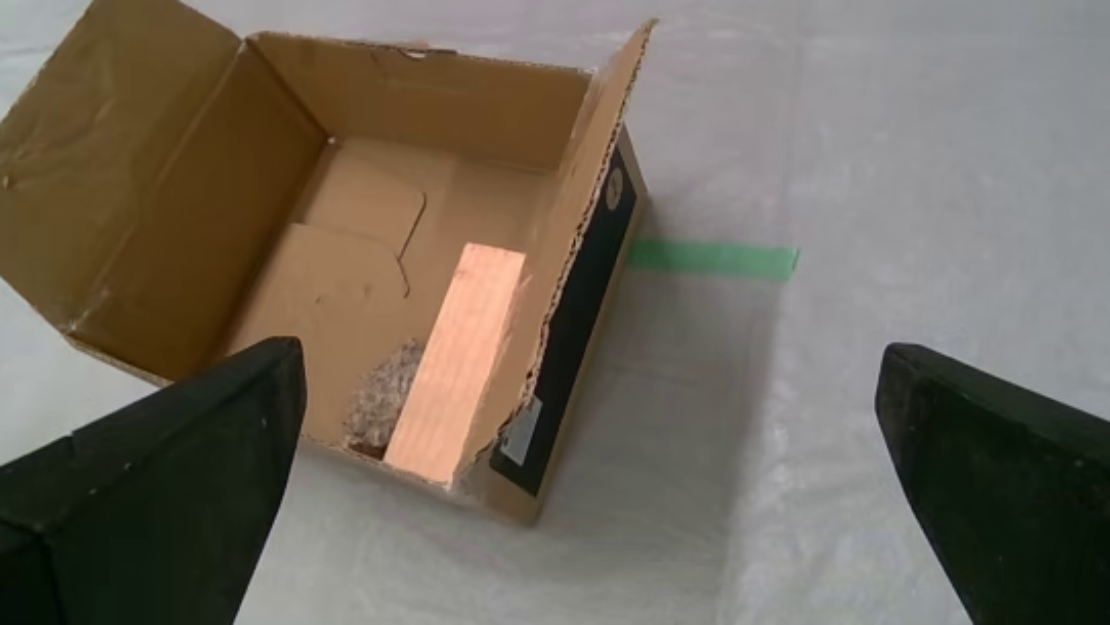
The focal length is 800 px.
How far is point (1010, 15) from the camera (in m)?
0.459
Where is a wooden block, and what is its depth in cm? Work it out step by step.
Location: (457, 359)
Endpoints: (416, 475), (496, 249)
Apparent span = √((496 − 416)² + (475 − 249)²) = 240 px
Physical span ≈ 11.9 cm
Distance from the camera = focal length × physical span / apparent span = 800 × 11.9 / 240 = 39.7 cm
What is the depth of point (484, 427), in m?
0.280
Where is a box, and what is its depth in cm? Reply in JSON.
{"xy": [193, 193], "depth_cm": 45.6}
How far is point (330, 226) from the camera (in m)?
0.513
